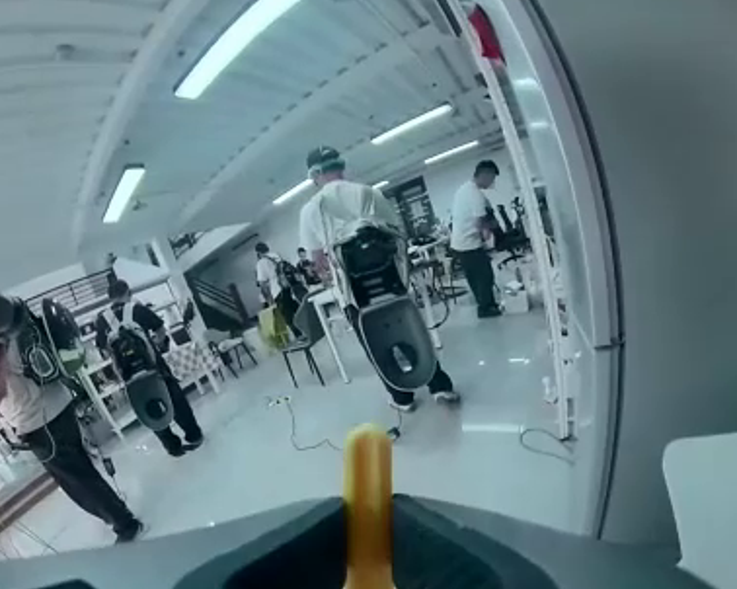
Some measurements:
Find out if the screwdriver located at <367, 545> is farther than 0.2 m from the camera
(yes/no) No
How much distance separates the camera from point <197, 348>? Approximately 3.2 m
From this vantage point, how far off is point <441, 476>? Approximately 1.0 m
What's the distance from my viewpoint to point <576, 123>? Approximately 0.4 m
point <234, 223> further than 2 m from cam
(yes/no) Yes
